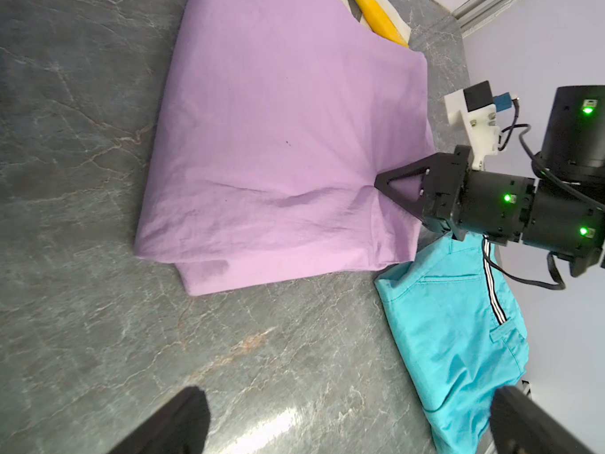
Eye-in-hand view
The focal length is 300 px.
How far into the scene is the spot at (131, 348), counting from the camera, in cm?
Roughly 20.8 centimetres from the viewpoint.
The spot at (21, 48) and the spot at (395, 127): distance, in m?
approx 0.291 metres
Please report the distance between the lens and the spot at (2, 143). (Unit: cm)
19.1 centimetres or so.
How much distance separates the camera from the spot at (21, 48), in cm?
20.1 centimetres, roughly.
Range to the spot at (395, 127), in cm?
It's roughly 31.8 centimetres from the lens.
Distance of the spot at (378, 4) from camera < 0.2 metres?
No
